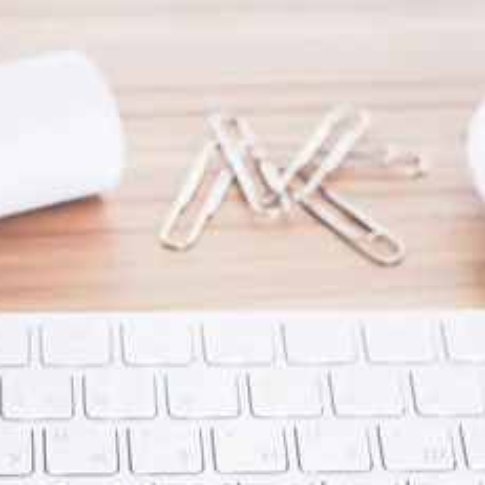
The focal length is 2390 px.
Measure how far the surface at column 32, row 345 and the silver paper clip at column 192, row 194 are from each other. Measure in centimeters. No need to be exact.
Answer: 8 cm
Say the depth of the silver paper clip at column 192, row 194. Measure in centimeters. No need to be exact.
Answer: 61 cm
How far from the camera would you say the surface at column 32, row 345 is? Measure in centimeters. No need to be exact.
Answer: 56 cm
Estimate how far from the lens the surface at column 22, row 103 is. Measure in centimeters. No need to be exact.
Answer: 59 cm
